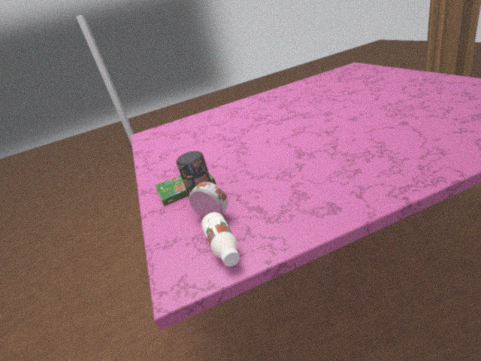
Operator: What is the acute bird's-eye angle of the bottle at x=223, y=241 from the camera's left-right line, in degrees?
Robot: around 69 deg
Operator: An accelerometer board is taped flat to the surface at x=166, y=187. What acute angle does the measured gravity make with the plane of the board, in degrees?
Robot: around 90 deg
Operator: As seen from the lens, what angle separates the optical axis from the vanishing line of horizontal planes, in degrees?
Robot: around 30 deg
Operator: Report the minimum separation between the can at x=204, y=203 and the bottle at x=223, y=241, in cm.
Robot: around 1.7 cm
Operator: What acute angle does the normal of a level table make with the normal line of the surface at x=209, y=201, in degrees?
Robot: around 90 deg
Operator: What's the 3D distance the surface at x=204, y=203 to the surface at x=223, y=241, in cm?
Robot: around 13.6 cm
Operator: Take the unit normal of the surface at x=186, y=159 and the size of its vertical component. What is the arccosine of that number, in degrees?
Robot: around 2 deg
